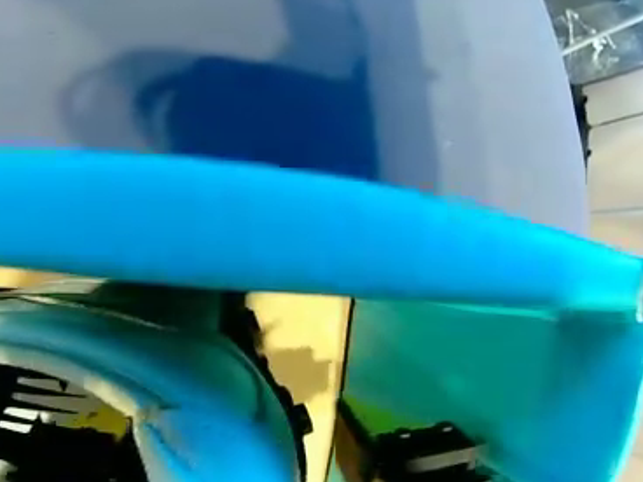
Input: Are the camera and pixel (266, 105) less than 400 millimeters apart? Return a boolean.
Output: True
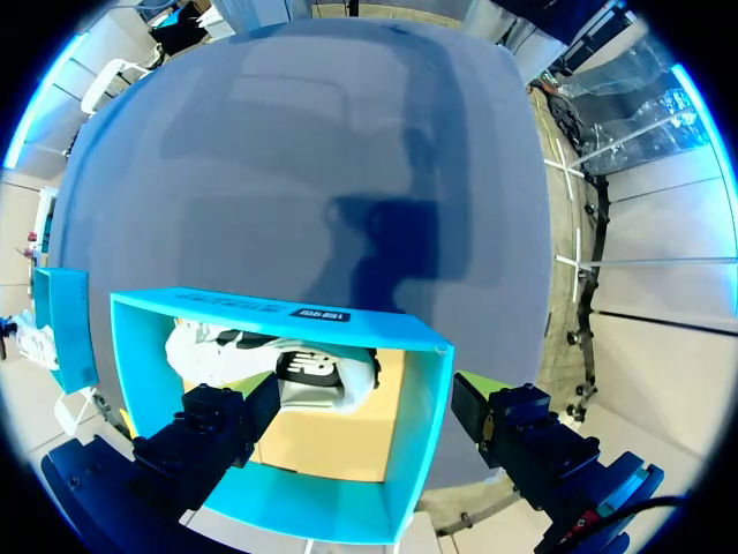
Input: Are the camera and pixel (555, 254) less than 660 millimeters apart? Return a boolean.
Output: False
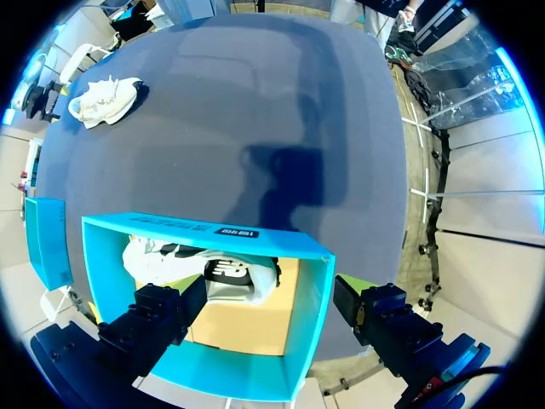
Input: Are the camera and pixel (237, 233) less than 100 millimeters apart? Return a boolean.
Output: False
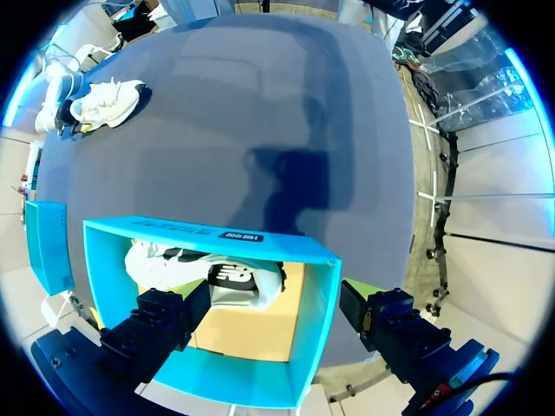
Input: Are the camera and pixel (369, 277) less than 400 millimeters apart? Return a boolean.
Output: True
